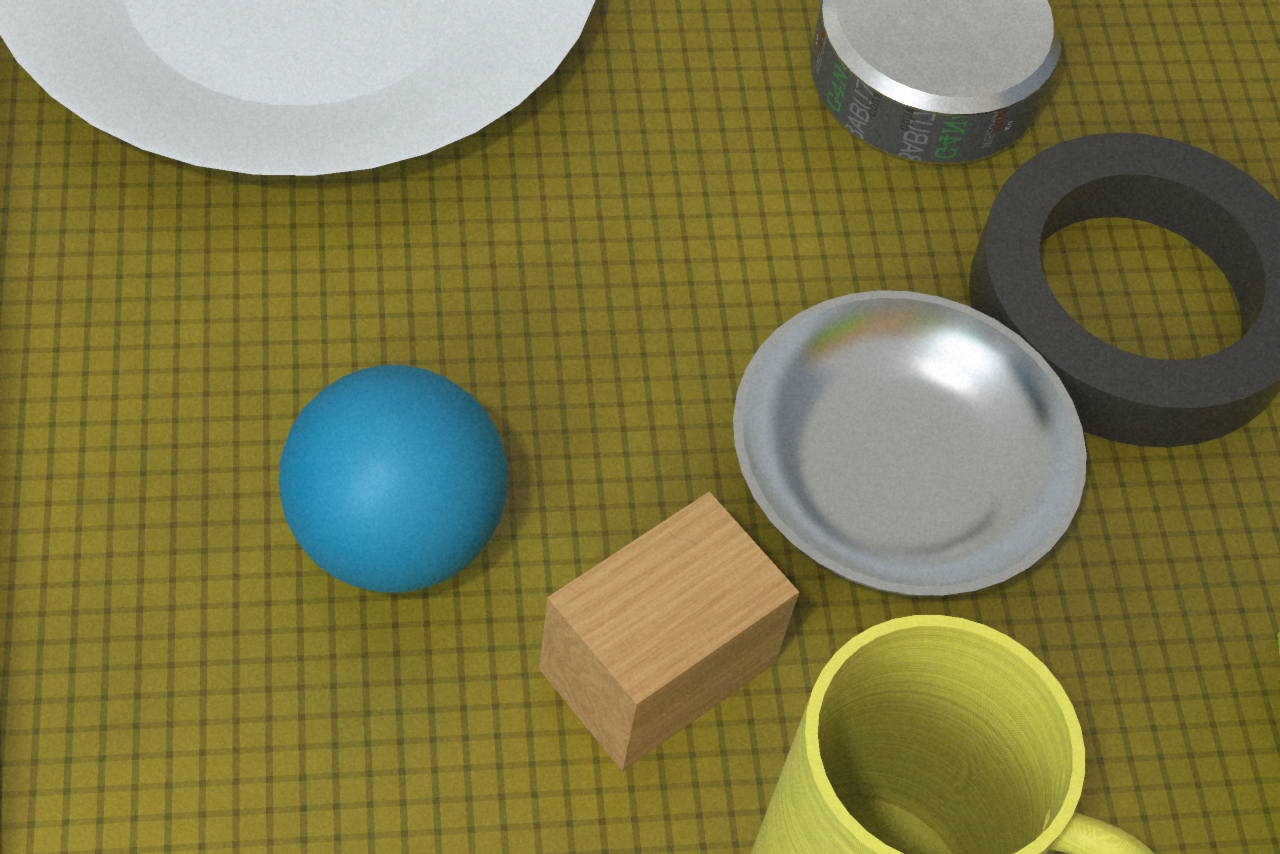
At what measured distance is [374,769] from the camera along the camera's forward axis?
1.984 ft

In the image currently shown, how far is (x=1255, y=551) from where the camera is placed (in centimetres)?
67.0

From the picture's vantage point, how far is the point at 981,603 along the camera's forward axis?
65.1cm

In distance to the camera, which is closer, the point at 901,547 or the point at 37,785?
the point at 37,785

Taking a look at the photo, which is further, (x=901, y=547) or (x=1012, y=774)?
(x=901, y=547)

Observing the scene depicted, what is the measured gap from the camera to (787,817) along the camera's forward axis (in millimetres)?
523

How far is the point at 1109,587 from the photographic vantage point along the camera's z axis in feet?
2.16

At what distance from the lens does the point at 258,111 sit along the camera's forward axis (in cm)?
72.0

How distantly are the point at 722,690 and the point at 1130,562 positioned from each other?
5.61 inches

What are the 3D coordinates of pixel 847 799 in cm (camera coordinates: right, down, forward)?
(6.0, 10.8, 60.9)

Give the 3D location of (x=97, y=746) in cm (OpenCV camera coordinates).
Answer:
(-15.5, 9.1, 60.1)

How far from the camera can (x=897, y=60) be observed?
2.362ft

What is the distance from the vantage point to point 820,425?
67.6 centimetres

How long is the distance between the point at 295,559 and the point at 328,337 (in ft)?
0.27

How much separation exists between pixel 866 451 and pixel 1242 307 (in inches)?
5.87

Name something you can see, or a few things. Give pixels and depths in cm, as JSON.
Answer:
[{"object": "block", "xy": [665, 629], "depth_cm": 58.5}, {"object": "bowl", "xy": [909, 443], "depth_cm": 67.5}]

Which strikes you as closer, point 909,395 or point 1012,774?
point 1012,774

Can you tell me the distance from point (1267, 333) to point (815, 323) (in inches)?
5.85
